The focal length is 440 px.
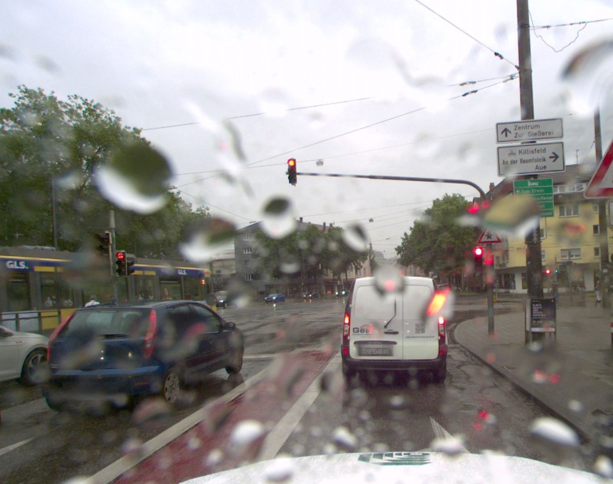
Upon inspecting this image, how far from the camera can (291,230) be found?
81.8m

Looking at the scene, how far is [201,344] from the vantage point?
276 inches

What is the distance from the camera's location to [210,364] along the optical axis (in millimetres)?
7350

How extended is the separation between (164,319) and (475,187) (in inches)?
342

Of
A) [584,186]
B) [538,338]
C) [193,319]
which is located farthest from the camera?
[538,338]

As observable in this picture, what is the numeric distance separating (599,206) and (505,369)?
4429 mm

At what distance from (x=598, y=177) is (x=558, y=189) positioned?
26.6 feet

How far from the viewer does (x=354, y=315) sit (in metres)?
6.91

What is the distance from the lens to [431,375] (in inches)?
254

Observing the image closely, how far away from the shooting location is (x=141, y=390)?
5833 millimetres

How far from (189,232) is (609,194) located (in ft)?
259

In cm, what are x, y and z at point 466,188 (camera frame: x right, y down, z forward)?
(443, -148, 1161)

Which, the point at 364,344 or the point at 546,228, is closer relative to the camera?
the point at 364,344

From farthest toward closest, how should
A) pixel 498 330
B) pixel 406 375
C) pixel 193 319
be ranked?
pixel 498 330 > pixel 406 375 > pixel 193 319

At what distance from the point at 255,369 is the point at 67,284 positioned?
11159mm

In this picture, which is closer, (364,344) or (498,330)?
(364,344)

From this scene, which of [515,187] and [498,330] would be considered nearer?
[515,187]

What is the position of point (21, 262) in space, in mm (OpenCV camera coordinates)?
(-8887, 776, 15990)

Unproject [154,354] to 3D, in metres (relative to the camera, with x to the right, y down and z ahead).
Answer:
(-1.93, 1.47, 6.06)

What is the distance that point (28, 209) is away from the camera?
3940 centimetres

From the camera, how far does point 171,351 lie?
6.25 meters

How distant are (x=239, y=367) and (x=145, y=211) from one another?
41.5 m

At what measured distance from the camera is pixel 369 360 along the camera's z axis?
6.73 m
